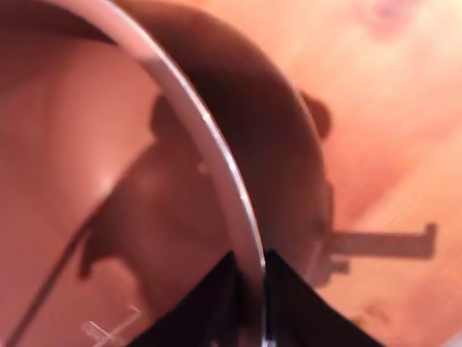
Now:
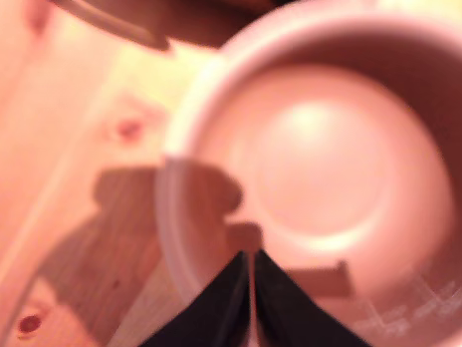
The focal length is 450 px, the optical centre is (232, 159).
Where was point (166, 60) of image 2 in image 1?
out of view
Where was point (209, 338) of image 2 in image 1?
on the gripper
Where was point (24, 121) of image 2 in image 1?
out of view
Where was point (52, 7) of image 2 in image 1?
out of view
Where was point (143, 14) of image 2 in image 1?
out of view
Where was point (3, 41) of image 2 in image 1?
out of view
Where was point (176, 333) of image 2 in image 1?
on the gripper
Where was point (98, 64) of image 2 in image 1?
out of view
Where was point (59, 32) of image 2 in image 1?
out of view
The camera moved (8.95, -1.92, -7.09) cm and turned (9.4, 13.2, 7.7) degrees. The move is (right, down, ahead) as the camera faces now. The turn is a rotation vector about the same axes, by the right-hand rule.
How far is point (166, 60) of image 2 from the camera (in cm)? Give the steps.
Same point in image 1: out of view, so can't triangulate
Depth by eye ≈ 30.3 cm
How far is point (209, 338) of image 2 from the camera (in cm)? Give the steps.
Same point in image 1: it moves with the camera, so can't triangulate
Depth by eye ≈ 8.4 cm
